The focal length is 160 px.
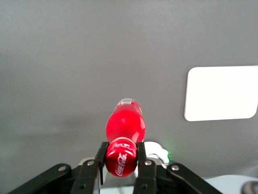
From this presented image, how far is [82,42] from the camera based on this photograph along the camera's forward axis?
0.63 metres

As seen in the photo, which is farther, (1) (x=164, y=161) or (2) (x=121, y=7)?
(1) (x=164, y=161)

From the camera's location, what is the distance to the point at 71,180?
8.3 centimetres

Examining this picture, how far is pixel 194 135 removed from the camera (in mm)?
803

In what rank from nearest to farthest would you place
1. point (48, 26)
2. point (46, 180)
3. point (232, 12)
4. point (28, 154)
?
point (46, 180) → point (48, 26) → point (232, 12) → point (28, 154)

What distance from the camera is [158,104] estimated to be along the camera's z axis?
0.74 metres

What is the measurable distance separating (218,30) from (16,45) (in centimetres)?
84.6

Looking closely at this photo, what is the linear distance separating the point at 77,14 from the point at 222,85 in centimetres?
71.1

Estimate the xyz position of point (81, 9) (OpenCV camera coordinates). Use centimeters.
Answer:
(-19.2, -33.9, 59.8)

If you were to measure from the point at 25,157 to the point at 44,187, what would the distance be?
2.749ft

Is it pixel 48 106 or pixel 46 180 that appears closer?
pixel 46 180

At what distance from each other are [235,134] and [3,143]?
3.800 ft

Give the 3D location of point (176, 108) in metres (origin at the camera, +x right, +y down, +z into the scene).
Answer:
(0.220, 0.054, 0.751)

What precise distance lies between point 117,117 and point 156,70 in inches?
21.28

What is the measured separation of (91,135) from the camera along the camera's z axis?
74.7 centimetres

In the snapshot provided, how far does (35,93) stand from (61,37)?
0.26 meters

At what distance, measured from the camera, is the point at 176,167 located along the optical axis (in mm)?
101

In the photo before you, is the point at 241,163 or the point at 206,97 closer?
the point at 206,97

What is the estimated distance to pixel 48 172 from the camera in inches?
3.88

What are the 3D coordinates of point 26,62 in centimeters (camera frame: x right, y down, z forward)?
(-42.8, -14.1, 63.2)

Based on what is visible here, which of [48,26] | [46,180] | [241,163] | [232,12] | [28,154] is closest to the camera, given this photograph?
[46,180]

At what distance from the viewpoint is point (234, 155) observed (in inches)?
34.05

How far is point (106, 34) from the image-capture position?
2.071 feet
